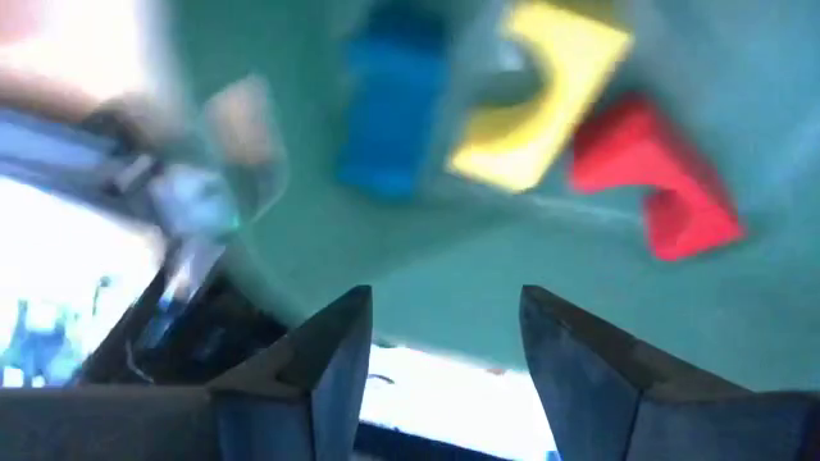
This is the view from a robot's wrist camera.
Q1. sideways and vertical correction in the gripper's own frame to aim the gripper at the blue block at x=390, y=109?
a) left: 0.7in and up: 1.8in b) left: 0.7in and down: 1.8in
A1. a

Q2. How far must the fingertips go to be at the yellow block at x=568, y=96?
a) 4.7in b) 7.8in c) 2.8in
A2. c

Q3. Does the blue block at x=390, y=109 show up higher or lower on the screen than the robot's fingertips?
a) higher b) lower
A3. a

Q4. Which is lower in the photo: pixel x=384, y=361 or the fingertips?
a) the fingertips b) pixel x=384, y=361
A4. b

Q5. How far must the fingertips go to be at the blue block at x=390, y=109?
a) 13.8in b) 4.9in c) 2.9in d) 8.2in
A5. c

